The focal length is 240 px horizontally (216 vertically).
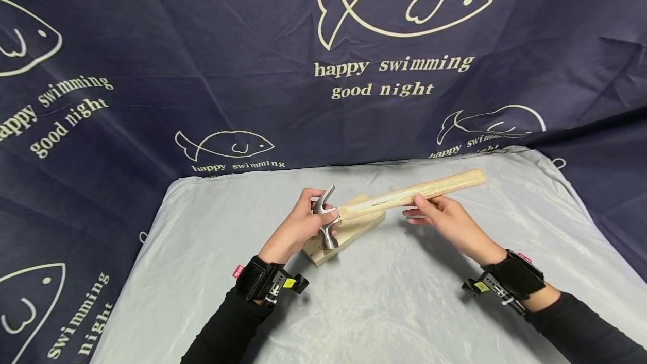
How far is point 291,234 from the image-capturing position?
367 millimetres

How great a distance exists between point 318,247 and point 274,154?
28.4 centimetres

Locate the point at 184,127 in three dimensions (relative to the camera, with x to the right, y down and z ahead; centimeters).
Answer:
(-30.9, -13.5, 54.1)

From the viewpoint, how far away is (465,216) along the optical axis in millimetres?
403

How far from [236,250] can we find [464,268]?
49.2 cm

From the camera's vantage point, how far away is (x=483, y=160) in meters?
0.65

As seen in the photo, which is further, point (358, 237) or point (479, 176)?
point (358, 237)

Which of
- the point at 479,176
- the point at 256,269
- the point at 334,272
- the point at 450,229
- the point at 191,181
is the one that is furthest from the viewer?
the point at 191,181

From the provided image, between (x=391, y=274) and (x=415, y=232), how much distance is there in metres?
0.12

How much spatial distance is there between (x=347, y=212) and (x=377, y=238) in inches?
5.60

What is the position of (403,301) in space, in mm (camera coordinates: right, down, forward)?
(153, 251, 452)

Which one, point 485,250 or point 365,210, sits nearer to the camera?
point 485,250

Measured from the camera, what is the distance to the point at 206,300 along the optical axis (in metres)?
0.49

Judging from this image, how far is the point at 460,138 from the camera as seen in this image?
2.015ft

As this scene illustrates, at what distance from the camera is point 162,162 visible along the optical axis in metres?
0.65

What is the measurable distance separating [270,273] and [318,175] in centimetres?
38.0

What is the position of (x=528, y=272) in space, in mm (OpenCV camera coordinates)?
(278, 137, 320)

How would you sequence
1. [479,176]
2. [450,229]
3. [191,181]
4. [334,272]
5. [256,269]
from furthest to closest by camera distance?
[191,181]
[334,272]
[479,176]
[450,229]
[256,269]

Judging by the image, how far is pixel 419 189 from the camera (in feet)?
1.47

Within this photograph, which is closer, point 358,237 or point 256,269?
point 256,269

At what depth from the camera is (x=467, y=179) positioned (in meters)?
0.44

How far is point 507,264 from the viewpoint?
0.34m

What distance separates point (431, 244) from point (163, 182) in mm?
708
